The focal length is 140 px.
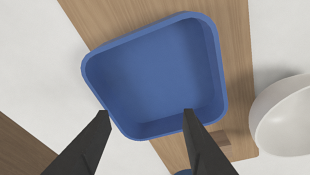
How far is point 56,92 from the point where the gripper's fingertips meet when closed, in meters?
0.195

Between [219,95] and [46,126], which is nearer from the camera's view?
[219,95]

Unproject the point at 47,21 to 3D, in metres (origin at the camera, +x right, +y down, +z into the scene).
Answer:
(-0.135, -0.083, 0.173)

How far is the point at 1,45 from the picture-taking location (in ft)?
0.621

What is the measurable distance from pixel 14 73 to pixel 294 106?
0.444m

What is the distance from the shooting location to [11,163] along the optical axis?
1817 mm

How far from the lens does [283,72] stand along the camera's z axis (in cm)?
20.4

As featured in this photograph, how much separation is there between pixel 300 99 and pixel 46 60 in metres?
0.391

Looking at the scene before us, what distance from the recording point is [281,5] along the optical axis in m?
0.162

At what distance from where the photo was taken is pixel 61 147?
297 mm

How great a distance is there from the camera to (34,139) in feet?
5.159

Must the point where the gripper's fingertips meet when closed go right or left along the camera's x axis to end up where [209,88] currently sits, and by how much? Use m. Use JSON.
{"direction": "right", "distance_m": 0.090}

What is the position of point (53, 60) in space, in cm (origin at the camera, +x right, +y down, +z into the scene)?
(-14.6, -3.8, 20.0)

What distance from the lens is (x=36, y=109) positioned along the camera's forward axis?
0.803ft

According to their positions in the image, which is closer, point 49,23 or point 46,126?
point 49,23

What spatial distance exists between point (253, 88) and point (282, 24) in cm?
9.1

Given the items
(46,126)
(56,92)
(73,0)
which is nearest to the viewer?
(73,0)

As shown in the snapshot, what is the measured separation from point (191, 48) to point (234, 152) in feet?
0.817

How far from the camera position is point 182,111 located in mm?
236

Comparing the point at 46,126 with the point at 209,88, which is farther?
the point at 46,126

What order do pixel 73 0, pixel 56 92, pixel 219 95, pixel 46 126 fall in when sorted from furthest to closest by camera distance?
pixel 46 126 → pixel 56 92 → pixel 219 95 → pixel 73 0

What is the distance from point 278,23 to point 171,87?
6.13 inches

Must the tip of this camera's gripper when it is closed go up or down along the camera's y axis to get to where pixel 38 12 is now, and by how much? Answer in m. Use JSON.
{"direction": "up", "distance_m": 0.115}

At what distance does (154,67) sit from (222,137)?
0.576 ft

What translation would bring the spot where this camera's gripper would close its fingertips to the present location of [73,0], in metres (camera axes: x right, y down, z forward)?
(-0.087, -0.125, 0.051)

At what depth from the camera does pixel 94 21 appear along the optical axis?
0.170 meters

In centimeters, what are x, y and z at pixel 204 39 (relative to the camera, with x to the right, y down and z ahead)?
(6.3, -6.0, 17.7)
